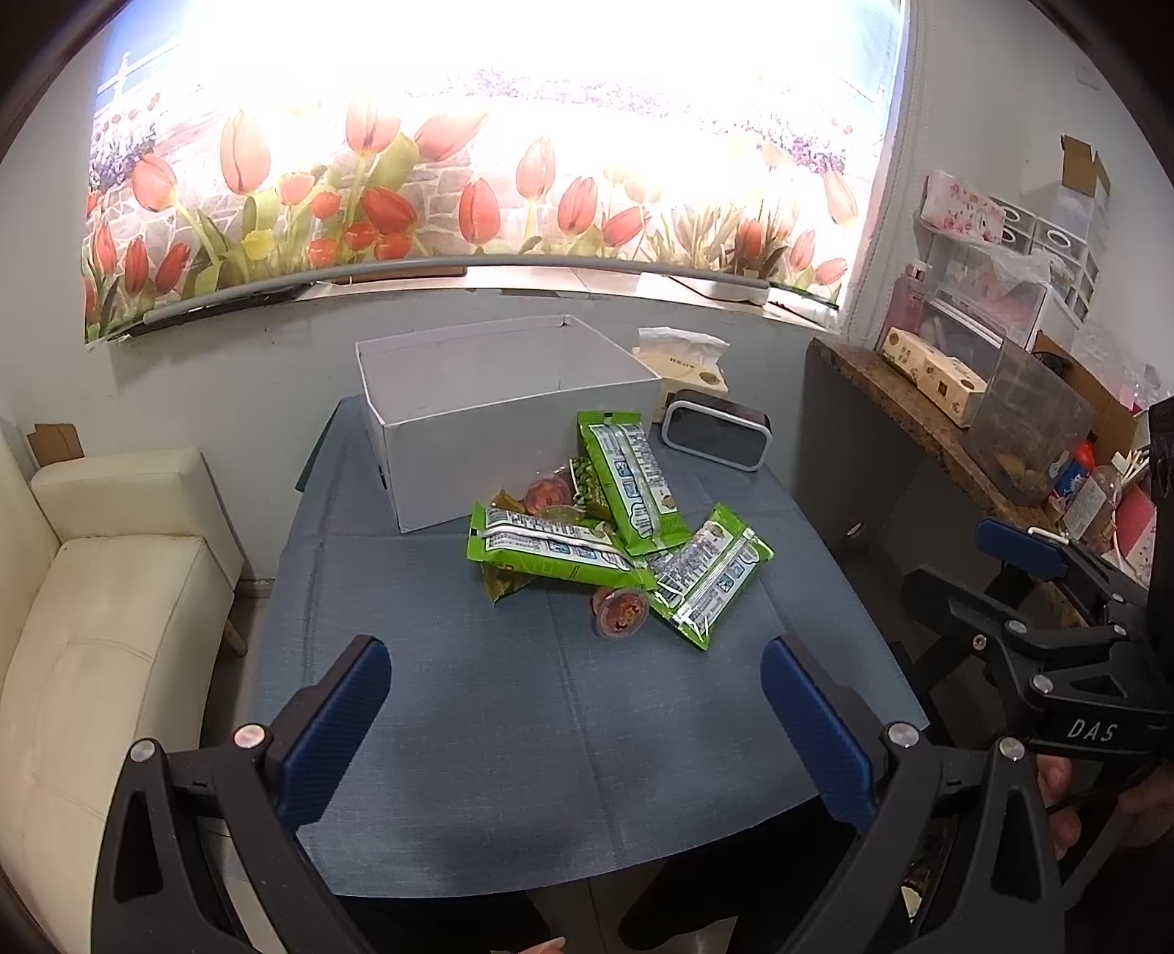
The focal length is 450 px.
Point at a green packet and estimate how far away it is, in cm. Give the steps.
Pixel: (633, 485)
Endpoints: (602, 412), (662, 549)
Apparent span = sqrt((662 - 602)**2 + (549 - 412)**2) = 150 px
Physical span ~ 14.9 cm
Distance = focal length * physical span / apparent span = 450 * 14.9 / 150 = 44.7 cm
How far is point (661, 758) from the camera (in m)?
0.28
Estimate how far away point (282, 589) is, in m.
0.34
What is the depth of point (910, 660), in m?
1.02
